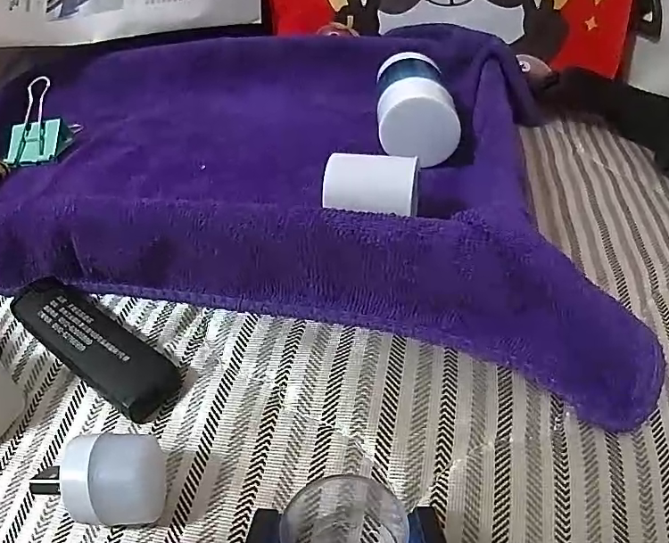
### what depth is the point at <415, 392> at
14.9 centimeters

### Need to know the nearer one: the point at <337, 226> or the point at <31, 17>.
the point at <337, 226>

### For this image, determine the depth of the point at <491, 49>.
27.7 centimeters

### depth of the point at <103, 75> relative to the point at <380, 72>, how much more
6.5 centimeters

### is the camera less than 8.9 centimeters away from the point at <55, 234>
no

